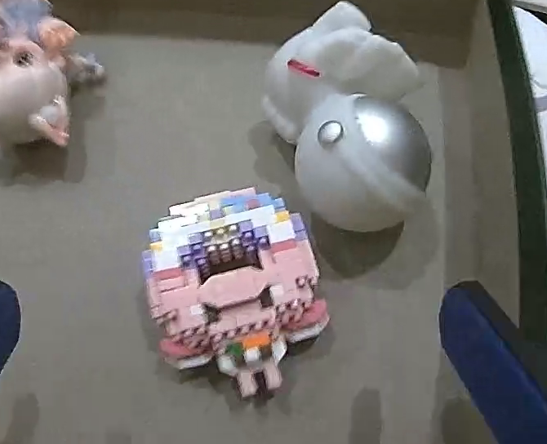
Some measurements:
Measured from the camera, the point at (72,10) is 22.2 centimetres away.
distance from the point at (288,126) to the point at (230,23) is roughly 7.5 centimetres
The camera depth at the point at (269,418) is 15.4 centimetres.
distance from the point at (72,10) to the point at (434,314) is roughly 21.6 centimetres
Judging by eye, the point at (230,23) is 21.7 centimetres from the camera.
Measured point to point, the point at (480,267) and the point at (269,418) are 8.5 centimetres apart.
